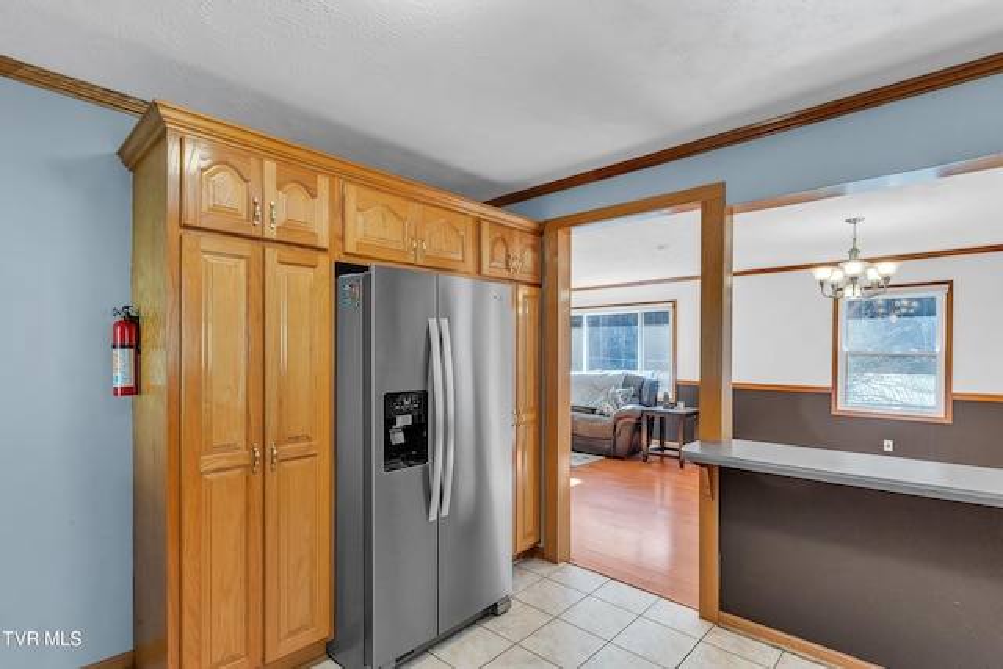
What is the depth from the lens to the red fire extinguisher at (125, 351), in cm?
193.8
